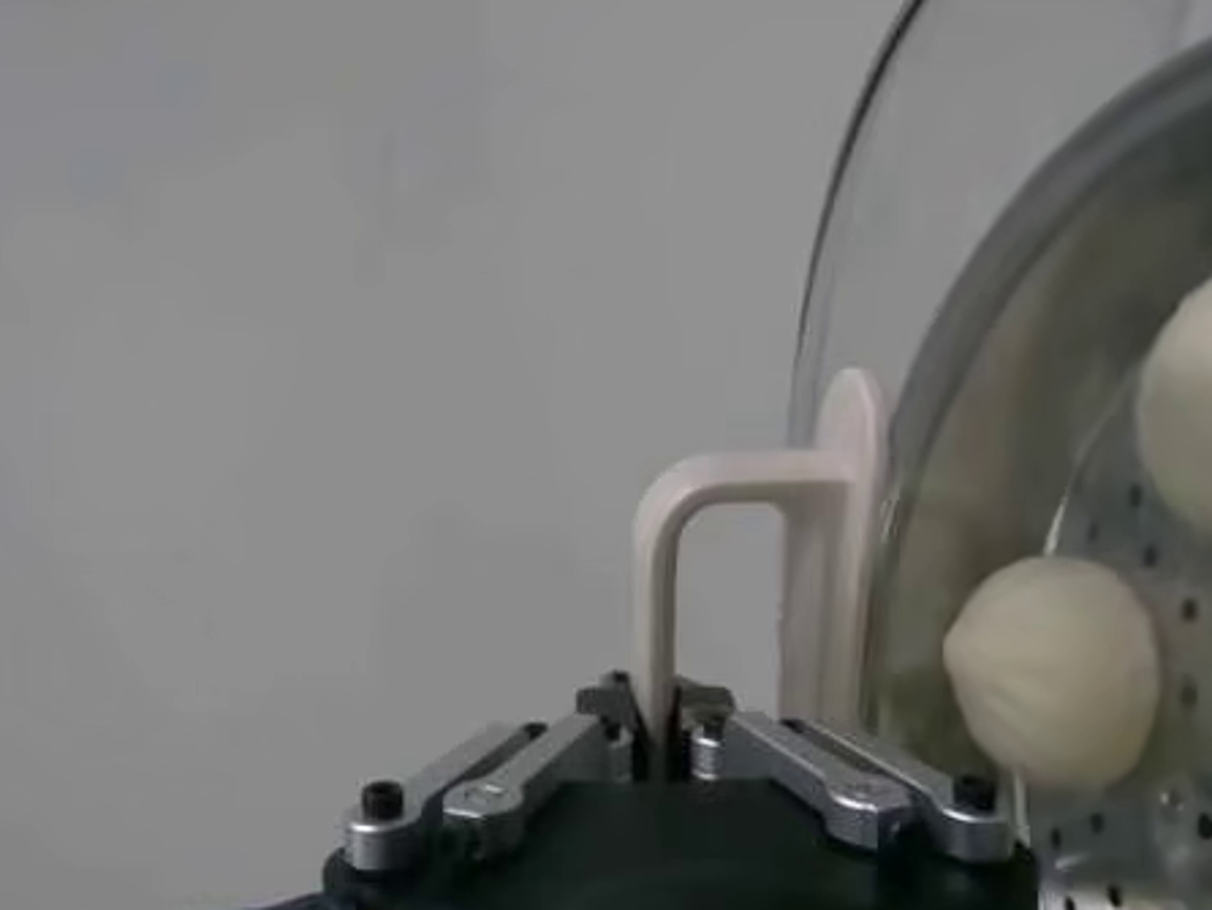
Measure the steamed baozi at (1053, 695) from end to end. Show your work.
Actual span ≈ 7.4 cm
Edge pixels: (1053, 558), (1053, 789)
Span in the image = 789 - 558 = 231 px
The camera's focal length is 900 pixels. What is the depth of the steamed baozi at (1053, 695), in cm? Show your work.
Distance from the camera = focal length · actual span / span in the image = 900 · 7.4 / 231 = 28.8 cm
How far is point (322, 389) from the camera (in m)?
0.538
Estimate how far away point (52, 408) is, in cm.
53.6
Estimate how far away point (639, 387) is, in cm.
54.5
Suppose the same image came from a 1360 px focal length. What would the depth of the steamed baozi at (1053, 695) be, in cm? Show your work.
Distance from the camera = focal length · actual span / span in the image = 1360 · 7.4 / 231 = 43.6 cm
